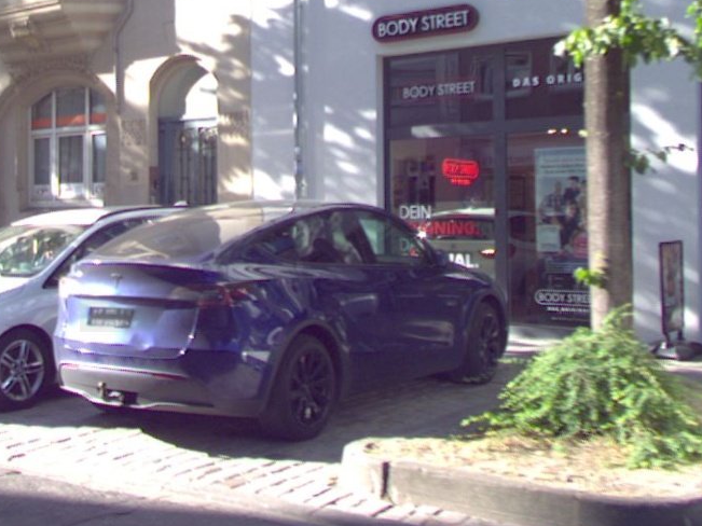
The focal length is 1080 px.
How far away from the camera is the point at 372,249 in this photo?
8465 mm

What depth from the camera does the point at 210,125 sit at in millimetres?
15340

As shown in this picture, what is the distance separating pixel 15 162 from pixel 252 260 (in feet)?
38.0

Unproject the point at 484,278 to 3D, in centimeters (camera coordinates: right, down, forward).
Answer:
(114, 12, 987)

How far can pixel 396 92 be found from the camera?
1386 centimetres

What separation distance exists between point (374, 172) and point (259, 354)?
7143 millimetres

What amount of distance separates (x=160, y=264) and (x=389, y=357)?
2.11m

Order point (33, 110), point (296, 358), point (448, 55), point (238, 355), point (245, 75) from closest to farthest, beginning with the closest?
point (238, 355), point (296, 358), point (448, 55), point (245, 75), point (33, 110)

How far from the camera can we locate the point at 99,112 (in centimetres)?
1716

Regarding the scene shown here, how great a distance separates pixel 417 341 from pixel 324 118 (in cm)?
602

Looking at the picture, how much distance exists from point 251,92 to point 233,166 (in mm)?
1040

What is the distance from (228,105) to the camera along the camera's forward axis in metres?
17.5

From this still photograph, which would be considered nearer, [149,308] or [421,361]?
[149,308]

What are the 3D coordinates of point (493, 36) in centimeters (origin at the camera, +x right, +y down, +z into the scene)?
(161, -258, 1286)

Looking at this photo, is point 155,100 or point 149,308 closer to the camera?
point 149,308

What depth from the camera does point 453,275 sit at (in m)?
9.34

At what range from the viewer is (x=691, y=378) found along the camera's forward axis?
683 centimetres

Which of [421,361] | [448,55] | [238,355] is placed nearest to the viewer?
[238,355]

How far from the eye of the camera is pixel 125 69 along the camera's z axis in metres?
15.9

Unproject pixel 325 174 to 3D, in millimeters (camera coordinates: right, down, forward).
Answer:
(-362, -1128, 14123)

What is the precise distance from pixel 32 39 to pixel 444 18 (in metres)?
6.76

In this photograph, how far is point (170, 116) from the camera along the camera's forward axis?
16.2 m

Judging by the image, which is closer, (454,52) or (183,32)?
(454,52)
